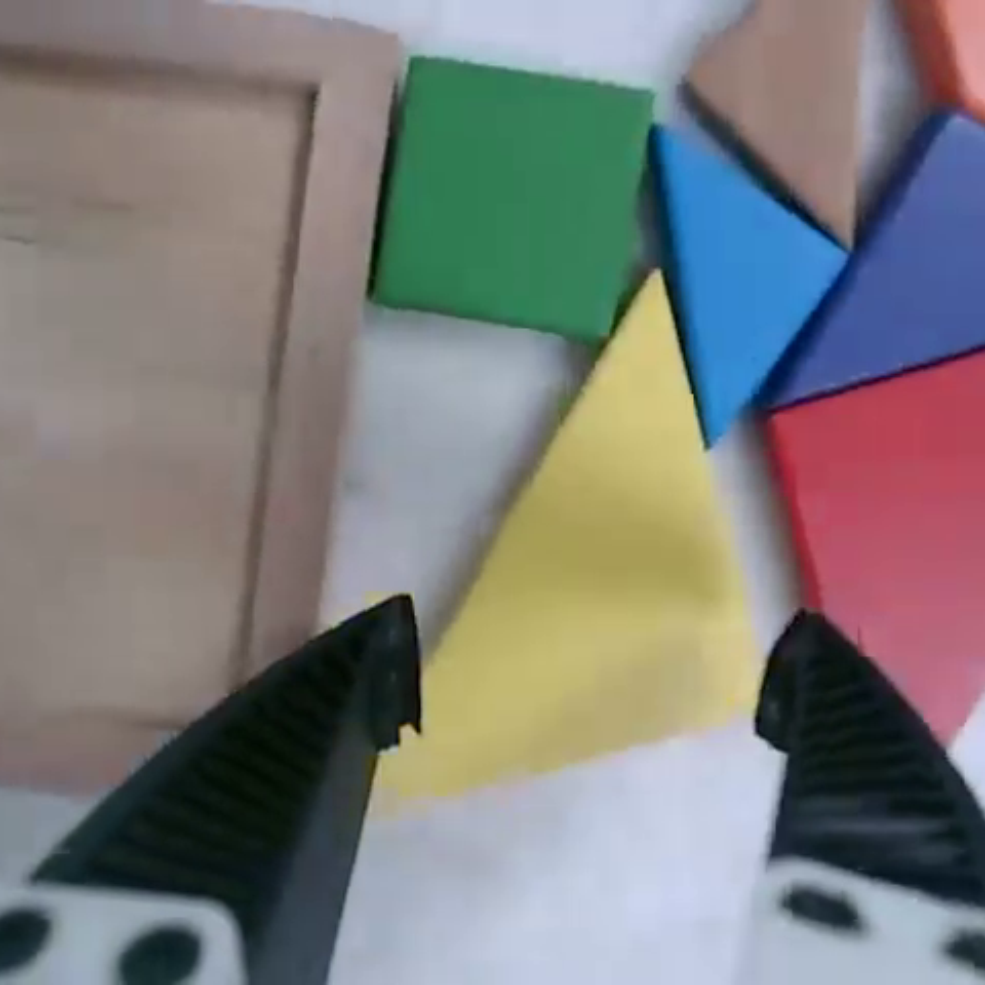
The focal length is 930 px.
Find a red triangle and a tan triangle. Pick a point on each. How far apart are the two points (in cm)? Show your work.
Red triangle: pixel (944, 487), depth ≈ 14.3 cm
Tan triangle: pixel (776, 76), depth ≈ 13.9 cm
Offset across the image ≈ 6.7 cm
Depth offset = 14.3 − 13.9 = 0.4 cm
Distance = √(offset across the image² + depth offset²) = √(6.7² + 0.4²) = 6.7 cm
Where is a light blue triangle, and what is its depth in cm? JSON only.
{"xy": [754, 267], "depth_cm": 14.2}
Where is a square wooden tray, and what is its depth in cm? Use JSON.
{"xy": [91, 214], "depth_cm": 14.9}
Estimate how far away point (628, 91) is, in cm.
13.6
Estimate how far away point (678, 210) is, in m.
0.14
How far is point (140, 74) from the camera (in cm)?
14.8
